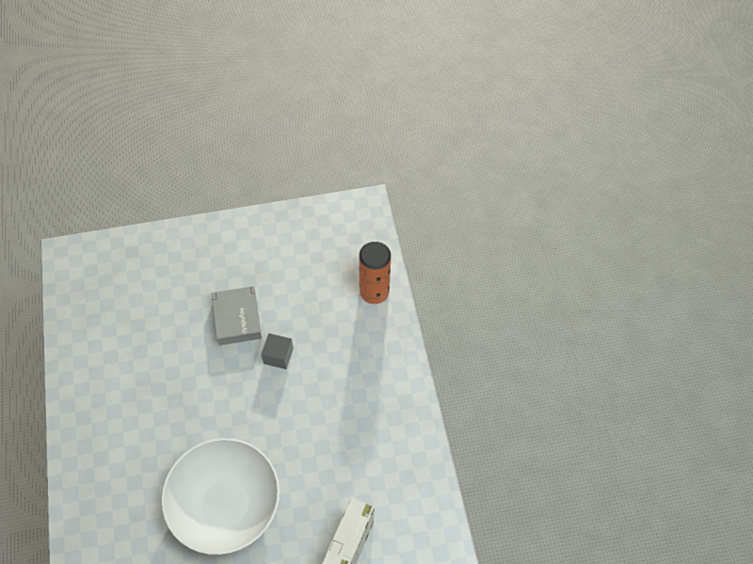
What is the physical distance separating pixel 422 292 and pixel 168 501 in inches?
44.28

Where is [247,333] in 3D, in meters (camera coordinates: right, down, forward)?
(-0.219, 0.087, 1.501)

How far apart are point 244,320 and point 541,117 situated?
4.682 feet

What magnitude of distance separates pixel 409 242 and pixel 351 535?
1.239 meters

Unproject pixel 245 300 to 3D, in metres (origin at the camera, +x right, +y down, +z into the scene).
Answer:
(-0.226, 0.032, 1.530)

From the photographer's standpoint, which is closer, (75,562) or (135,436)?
(75,562)

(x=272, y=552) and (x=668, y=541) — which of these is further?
(x=668, y=541)

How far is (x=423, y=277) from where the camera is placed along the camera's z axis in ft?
7.755

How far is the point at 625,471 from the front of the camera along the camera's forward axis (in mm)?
2121

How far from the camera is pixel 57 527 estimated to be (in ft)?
4.506

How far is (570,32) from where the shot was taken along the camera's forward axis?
9.124 feet

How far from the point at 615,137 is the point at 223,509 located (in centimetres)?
170.9

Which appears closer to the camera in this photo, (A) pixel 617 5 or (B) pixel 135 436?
(B) pixel 135 436

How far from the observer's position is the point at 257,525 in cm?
135.7

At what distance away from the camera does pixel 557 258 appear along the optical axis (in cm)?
239.6

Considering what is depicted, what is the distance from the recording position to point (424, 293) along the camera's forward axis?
2.341 meters

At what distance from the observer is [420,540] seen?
136.9cm
